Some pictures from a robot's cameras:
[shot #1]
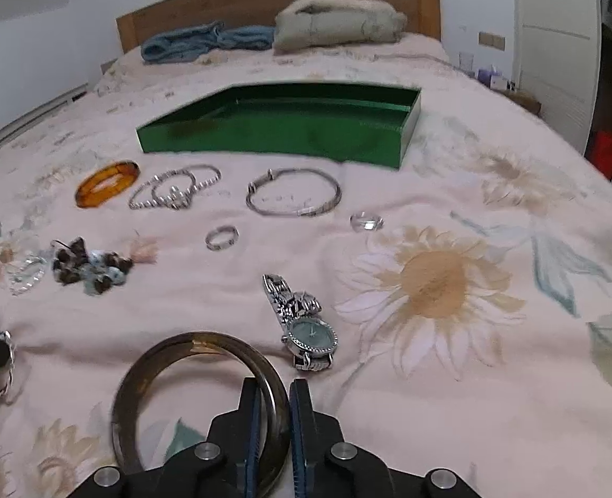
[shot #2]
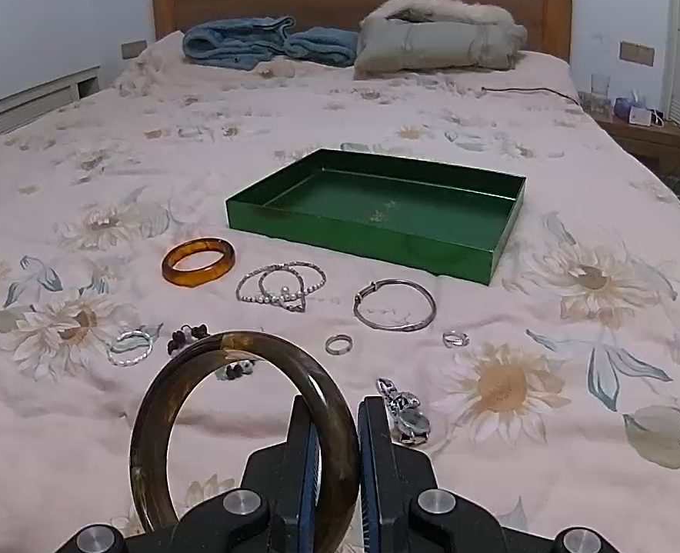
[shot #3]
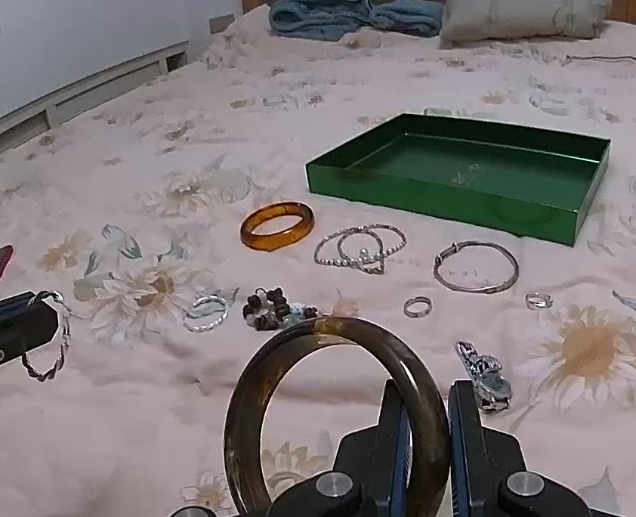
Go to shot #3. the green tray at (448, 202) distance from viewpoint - 423 millimeters
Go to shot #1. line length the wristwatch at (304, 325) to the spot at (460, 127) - 324 millimeters
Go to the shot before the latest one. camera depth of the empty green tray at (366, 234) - 456 millimeters
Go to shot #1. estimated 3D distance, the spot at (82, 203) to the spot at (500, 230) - 356 millimeters
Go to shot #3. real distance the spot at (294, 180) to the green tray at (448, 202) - 212 millimeters
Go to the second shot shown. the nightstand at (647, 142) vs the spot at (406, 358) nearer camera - The spot at (406, 358)
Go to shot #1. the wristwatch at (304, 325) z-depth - 140 millimeters
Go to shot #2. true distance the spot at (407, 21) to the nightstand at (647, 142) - 957 millimeters
